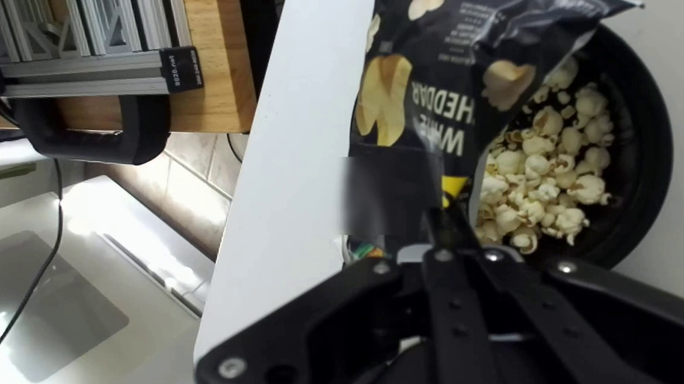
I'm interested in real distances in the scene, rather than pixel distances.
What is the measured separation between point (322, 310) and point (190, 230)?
5.509ft

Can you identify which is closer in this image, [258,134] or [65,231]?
[258,134]

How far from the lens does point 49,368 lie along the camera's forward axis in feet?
3.839

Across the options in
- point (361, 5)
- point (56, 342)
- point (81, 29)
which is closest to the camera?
point (361, 5)

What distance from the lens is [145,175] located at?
5.545ft

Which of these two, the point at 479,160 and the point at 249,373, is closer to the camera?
the point at 249,373

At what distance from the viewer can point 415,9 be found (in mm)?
164

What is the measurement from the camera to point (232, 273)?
0.492m

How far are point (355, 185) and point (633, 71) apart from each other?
5.96 inches

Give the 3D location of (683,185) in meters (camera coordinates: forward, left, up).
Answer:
(0.255, -0.204, 0.004)

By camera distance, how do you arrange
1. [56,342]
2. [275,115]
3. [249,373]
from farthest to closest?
[56,342], [275,115], [249,373]

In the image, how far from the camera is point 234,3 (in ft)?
1.300

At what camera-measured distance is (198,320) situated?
4.713ft

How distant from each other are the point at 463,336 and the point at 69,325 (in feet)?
4.817

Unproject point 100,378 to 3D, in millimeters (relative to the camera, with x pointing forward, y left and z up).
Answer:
(1187, 629, -489)

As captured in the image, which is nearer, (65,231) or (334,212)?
(334,212)

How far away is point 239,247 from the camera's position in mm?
472

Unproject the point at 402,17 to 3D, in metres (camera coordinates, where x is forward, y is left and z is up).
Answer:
(0.169, -0.023, 0.068)

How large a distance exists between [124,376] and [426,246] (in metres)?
1.318

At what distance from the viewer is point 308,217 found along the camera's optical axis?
410mm

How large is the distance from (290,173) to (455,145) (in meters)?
0.263

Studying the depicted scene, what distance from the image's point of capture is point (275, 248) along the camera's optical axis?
0.445m

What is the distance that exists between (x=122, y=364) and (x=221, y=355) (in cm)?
135.7
